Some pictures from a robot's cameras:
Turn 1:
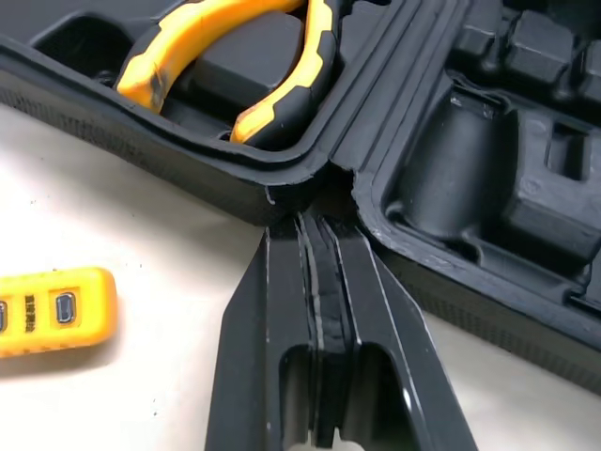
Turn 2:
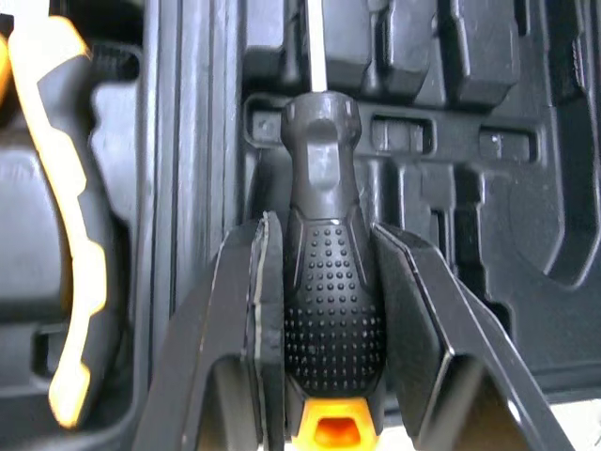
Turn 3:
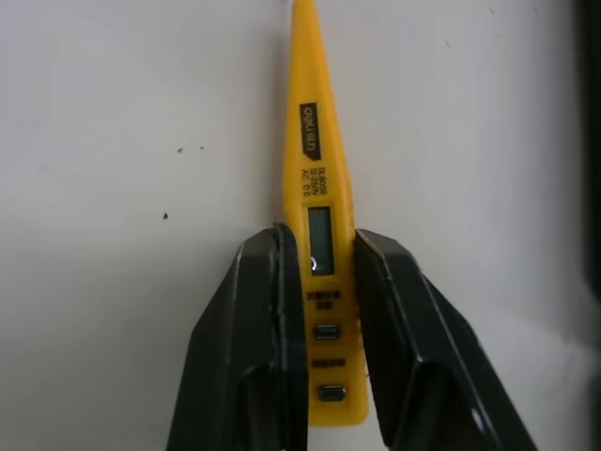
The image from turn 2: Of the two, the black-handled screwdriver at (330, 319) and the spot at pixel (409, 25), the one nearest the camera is the black-handled screwdriver at (330, 319).
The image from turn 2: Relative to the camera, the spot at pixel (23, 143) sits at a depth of 9.1 cm.
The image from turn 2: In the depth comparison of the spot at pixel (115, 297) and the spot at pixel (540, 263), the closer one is the spot at pixel (115, 297).
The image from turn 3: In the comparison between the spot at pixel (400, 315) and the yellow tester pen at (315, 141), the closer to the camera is the spot at pixel (400, 315).
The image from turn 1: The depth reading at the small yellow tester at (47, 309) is 8.3 cm.
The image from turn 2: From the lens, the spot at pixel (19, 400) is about 8.6 cm away.
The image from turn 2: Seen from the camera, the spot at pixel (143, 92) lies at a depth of 9.7 cm.
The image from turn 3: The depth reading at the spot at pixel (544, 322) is 9.7 cm.
